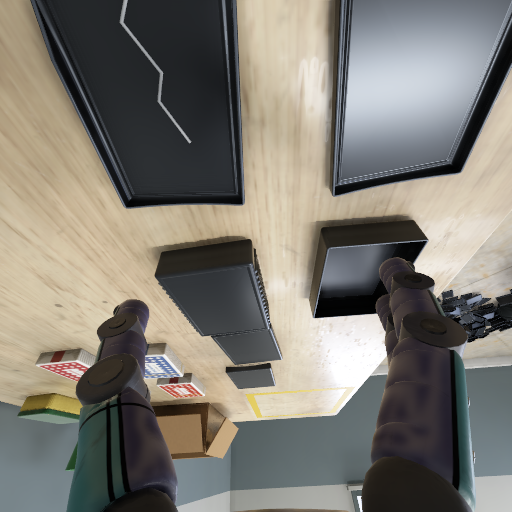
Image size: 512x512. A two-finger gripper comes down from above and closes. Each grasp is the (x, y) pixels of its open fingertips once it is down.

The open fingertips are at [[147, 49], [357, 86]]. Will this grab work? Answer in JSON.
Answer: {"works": false, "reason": "blocked"}

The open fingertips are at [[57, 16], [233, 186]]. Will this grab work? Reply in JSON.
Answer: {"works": false, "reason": "too_narrow"}

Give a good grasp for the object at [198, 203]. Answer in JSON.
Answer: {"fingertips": [[71, 131], [264, 128]]}

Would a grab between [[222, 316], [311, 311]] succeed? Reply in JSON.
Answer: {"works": false, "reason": "finger_hits_object"}

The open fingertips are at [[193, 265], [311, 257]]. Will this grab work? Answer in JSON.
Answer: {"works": false, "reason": "finger_hits_object"}

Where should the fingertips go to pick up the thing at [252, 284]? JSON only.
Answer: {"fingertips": [[154, 267], [268, 260]]}

